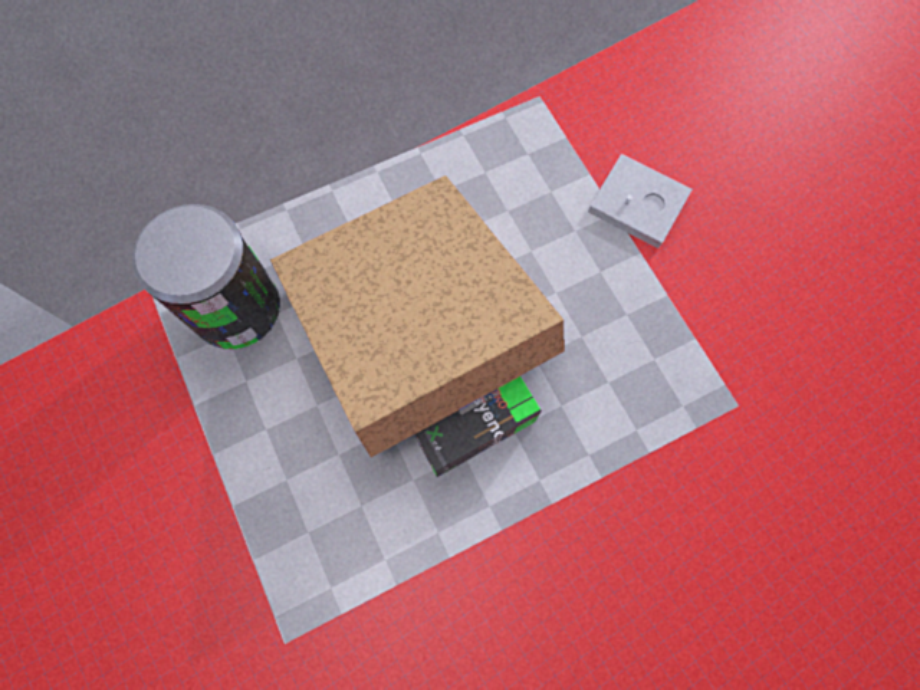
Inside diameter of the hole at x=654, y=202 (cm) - 2 cm
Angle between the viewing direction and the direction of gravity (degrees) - 18°
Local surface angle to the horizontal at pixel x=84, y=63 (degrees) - 90°
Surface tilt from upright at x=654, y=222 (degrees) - 90°
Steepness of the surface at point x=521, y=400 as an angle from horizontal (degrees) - 0°
